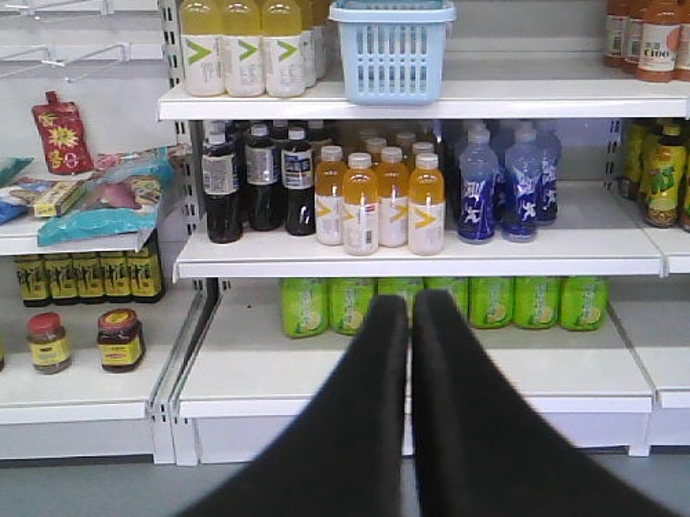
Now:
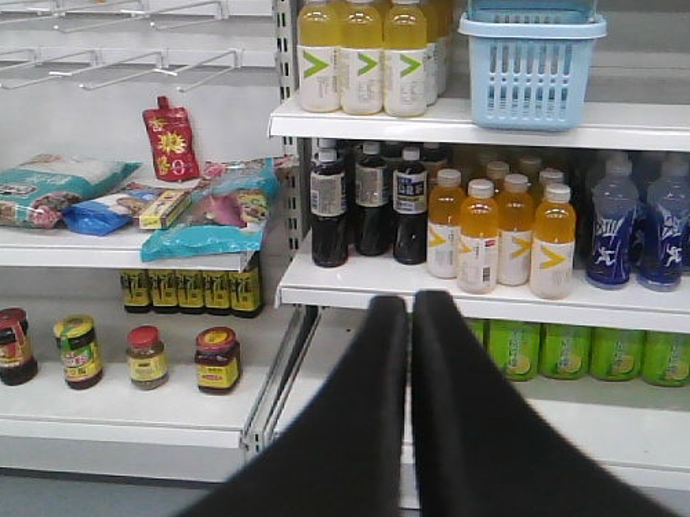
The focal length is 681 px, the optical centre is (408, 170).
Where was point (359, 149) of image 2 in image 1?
[248, 133]
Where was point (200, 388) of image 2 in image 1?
[104, 367]
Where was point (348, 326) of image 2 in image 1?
[249, 302]
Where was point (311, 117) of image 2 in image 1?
[198, 101]
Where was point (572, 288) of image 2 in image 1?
[445, 245]
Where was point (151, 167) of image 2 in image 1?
[43, 162]
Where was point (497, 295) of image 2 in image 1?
[380, 256]
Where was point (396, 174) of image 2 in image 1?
[284, 153]
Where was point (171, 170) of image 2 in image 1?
[64, 163]
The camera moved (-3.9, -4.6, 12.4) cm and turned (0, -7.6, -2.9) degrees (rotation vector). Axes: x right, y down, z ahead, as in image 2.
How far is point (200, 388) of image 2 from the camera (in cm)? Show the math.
Same point in image 1: (104, 367)
Lens distortion: small
With the camera's turn undone = (104, 367) rotated by (0, 7.6, 2.9) degrees = (198, 345)
Disparity in y = 345 − 388 = -43 px
Pixels from centre = 345 − 170 = 175 px
Depth = (focal length × move down − pixels from centre × move ahead) ÷ disparity = (681 × (-4.6) − 175 × 12.4) ÷ (-43) = (-3132.6 − 2170) ÷ (-43) = -5302.6 ÷ (-43) = 123.3 cm
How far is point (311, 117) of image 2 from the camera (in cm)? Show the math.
Same point in image 1: (198, 101)
Lens distortion: small
With the camera's turn undone = (198, 101) rotated by (0, 7.6, 2.9) degrees = (297, 95)
Disparity in y = 95 − 117 = -22 px
Pixels from centre = 95 − 170 = -75 px
Depth = (focal length × move down − pixels from centre × move ahead) ÷ disparity = (681 × (-4.6) − (-75) × 12.4) ÷ (-22) = (-3132.6 − (-930)) ÷ (-22) = -2202.6 ÷ (-22) = 100.1 cm
